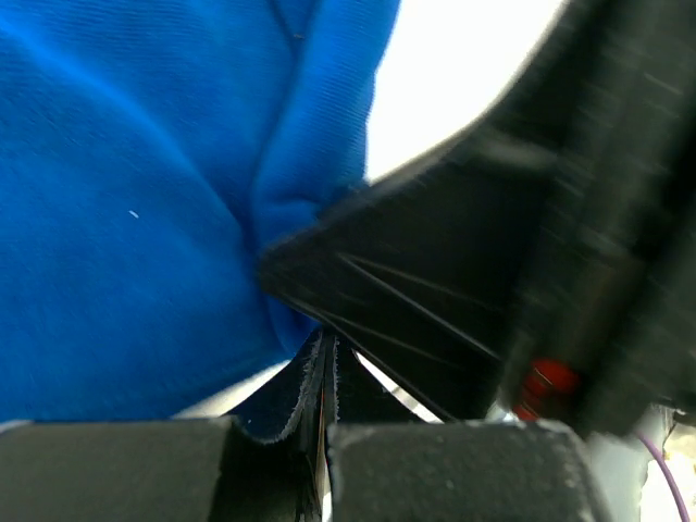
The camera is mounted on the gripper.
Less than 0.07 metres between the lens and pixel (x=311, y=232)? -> No
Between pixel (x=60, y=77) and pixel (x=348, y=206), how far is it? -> Around 0.076 metres
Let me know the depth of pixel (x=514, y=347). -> Around 0.085 metres
